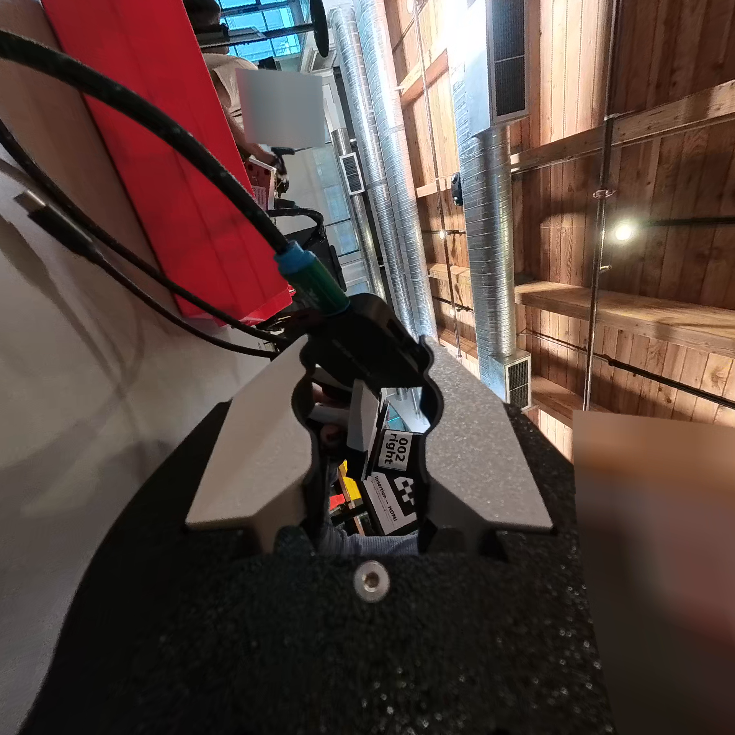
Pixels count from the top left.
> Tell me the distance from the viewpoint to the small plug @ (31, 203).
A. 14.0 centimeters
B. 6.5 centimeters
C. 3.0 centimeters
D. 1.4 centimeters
A
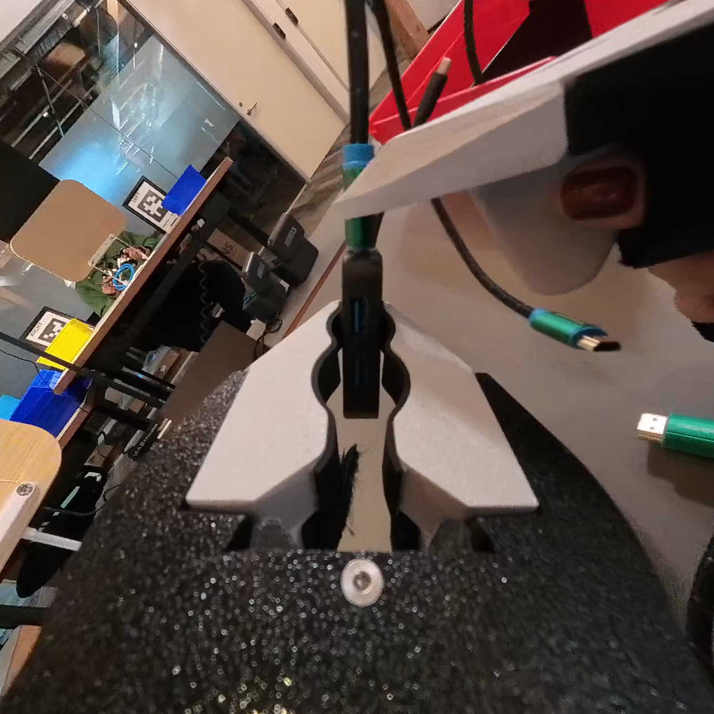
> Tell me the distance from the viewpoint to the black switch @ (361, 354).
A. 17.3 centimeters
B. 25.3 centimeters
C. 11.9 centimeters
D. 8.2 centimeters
C
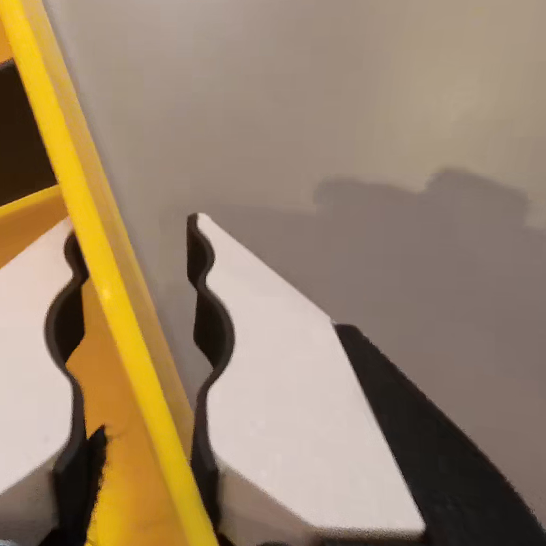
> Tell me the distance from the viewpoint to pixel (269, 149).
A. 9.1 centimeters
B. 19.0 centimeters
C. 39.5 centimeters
B
